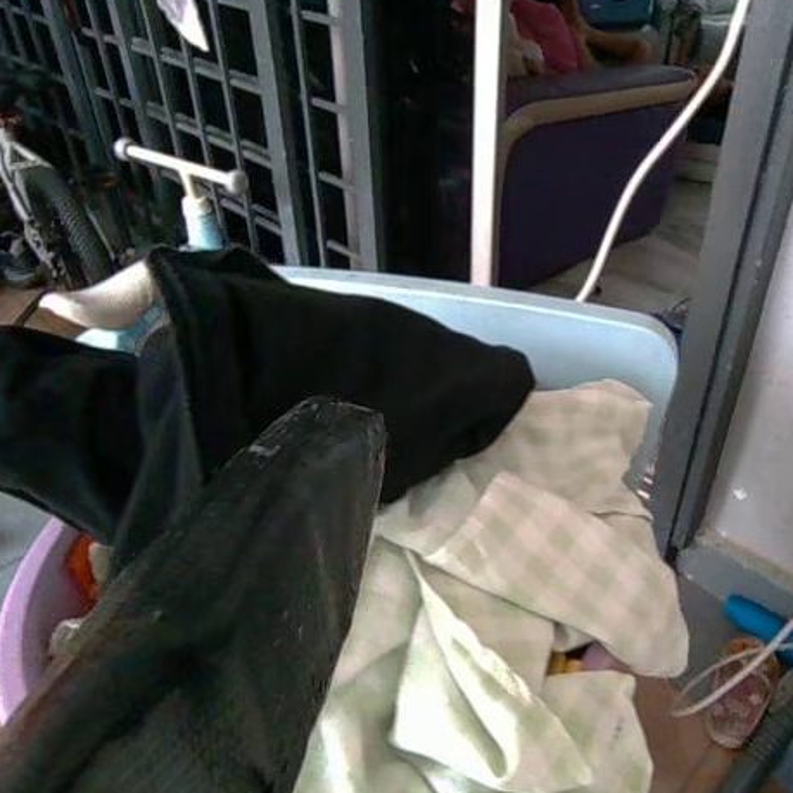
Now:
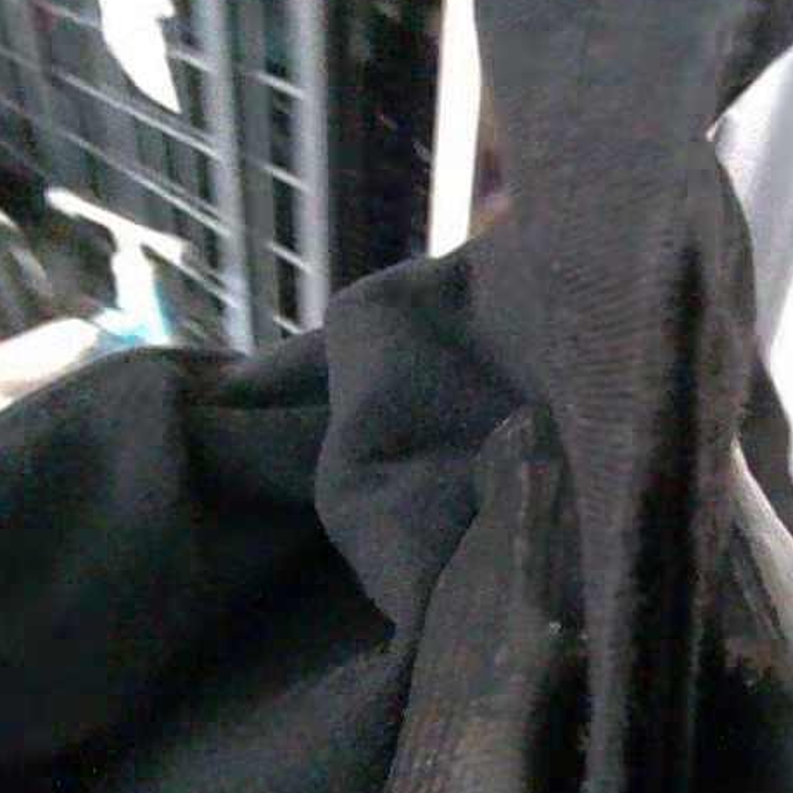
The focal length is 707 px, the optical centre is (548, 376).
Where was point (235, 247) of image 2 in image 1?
[284, 177]
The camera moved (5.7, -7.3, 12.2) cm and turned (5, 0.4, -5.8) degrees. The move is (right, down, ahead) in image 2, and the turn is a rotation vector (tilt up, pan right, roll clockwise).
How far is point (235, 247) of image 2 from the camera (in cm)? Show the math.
Same point in image 1: (284, 177)
Lens distortion: small
Corrected for the turn = (284, 177) rotated by (-5, -0.4, 5.8) degrees = (302, 216)
Parallax in x = 302 − 235 = 67 px
Pixels from centre = 302 − 548 = -246 px
Depth = (focal length × move right − pixels from centre × move ahead) ÷ parallax = (707 × 5.7 − (-246) × 12.2) ÷ 67 = (4029.9 − (-3001.2)) ÷ 67 = 7031.1 ÷ 67 = 104.9 cm
